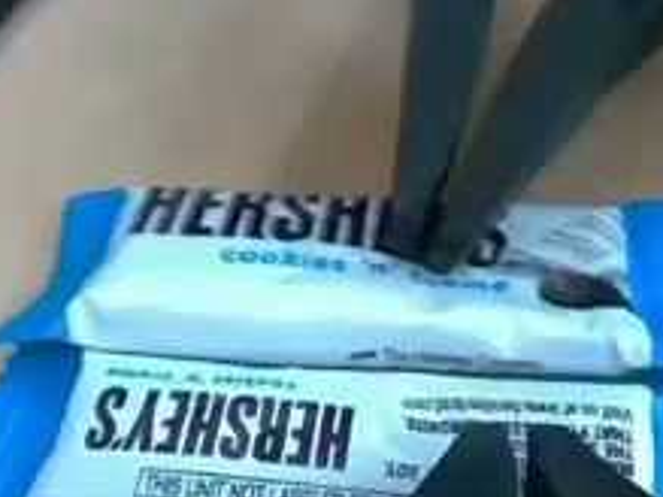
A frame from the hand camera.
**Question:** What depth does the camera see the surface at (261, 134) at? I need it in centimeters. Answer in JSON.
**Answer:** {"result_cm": 16.2}

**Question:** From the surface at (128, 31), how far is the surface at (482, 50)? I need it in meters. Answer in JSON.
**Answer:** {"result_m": 0.079}

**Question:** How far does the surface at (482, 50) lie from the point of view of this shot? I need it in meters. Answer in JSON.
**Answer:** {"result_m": 0.129}

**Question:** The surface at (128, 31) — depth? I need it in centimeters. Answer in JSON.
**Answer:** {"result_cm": 18.5}

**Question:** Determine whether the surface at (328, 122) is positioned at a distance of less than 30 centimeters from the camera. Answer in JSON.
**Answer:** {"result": true}

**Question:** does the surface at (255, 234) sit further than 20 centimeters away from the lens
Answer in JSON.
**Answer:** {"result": false}

